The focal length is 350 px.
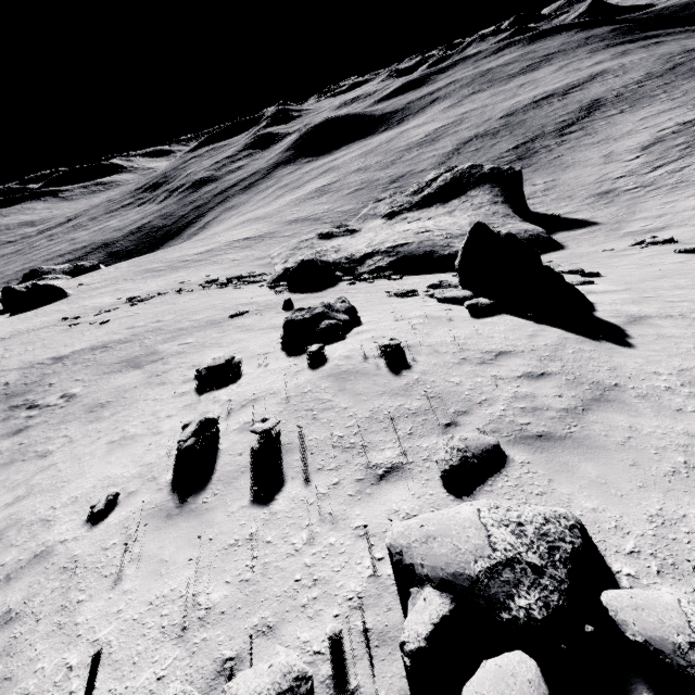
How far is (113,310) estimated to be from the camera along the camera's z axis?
2658 centimetres

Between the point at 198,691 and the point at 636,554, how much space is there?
4492mm

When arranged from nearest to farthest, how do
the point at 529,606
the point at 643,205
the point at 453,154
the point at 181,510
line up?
the point at 529,606
the point at 181,510
the point at 643,205
the point at 453,154

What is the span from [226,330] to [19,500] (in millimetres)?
8943

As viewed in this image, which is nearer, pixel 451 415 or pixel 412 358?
pixel 451 415

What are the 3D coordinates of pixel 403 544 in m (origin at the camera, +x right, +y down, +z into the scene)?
(0.58, 2.04, 3.60)

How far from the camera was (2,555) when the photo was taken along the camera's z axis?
6.08 metres

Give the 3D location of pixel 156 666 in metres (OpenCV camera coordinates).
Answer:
(-1.87, 3.13, 3.41)

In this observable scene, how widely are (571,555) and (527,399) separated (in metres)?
3.20

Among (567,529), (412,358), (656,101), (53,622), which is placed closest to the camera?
(567,529)

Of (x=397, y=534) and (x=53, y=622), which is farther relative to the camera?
(x=53, y=622)

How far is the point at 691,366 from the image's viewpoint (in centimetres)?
675

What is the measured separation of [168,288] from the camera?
32.5 metres

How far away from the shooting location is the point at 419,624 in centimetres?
295

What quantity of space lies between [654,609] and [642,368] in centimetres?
537

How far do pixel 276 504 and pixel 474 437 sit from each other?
3133 mm

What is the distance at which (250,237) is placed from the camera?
172 feet

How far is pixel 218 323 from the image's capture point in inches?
679

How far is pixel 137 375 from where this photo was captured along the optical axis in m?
13.1

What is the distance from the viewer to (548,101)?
213 feet

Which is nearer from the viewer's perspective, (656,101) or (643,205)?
(643,205)

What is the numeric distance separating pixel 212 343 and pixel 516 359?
441 inches

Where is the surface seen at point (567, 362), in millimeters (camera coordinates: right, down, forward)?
(4605, 307, 7277)
